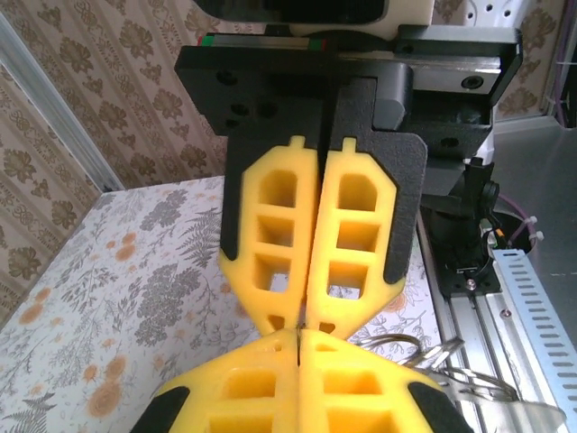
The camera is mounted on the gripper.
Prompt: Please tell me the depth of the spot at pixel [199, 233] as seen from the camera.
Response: 66.4cm

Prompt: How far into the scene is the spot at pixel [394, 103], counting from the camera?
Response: 9.4cm

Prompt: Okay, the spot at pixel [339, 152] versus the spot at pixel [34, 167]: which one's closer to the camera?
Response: the spot at pixel [339, 152]

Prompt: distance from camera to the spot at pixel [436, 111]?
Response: 11.5cm

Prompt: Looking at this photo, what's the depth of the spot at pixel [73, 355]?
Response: 52.2cm

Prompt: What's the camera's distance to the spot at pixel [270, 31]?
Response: 11.2cm

